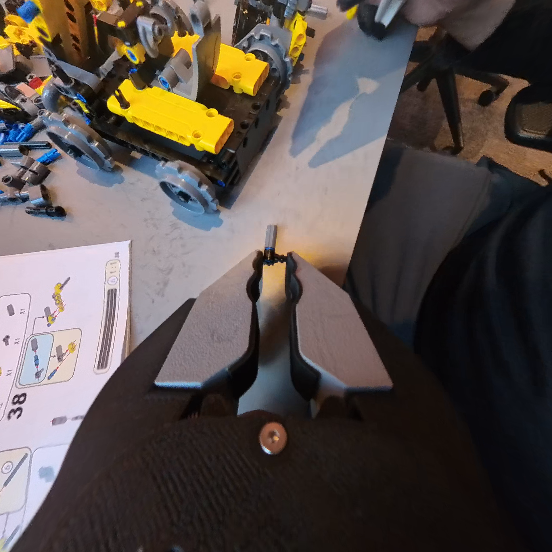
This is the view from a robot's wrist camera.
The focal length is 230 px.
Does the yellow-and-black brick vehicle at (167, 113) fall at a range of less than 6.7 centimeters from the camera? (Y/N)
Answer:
N
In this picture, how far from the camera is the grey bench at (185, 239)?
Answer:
I'd estimate 15.8 centimeters.
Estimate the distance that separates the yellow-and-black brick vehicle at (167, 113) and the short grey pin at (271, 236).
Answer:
Somewhere around 9.2 centimeters.
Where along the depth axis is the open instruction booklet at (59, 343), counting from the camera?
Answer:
The camera is 13.7 centimeters from the open instruction booklet at (59, 343).
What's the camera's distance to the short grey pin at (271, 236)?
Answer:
About 15.2 centimeters.
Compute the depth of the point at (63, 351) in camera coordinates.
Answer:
I'd say 13.5 centimeters.
